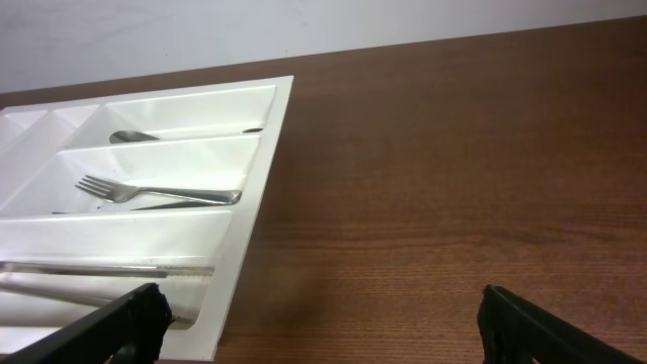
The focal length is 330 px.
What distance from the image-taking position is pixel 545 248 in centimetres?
26.4

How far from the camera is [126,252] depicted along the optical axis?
333mm

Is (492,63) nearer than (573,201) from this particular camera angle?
No

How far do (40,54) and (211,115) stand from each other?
428 mm

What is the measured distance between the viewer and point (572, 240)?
0.264 m

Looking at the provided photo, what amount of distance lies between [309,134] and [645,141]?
0.364m

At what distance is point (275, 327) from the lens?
266 millimetres

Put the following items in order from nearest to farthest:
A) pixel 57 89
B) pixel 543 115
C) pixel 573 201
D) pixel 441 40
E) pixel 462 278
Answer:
1. pixel 462 278
2. pixel 573 201
3. pixel 543 115
4. pixel 441 40
5. pixel 57 89

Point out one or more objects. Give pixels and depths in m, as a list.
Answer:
- fork [123, 192]: 0.391 m

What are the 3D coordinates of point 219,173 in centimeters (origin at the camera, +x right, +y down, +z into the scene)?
(-11.4, -0.8, 37.2)

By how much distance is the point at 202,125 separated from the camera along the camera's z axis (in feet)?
1.487

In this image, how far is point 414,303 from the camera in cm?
25.4

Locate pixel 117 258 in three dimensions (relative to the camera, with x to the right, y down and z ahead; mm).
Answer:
(-211, 81, 338)

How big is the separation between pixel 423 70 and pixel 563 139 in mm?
240

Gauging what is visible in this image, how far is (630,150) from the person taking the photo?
0.318 m

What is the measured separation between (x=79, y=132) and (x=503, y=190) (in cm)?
49.8

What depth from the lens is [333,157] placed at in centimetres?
41.1

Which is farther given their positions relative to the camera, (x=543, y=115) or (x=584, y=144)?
(x=543, y=115)
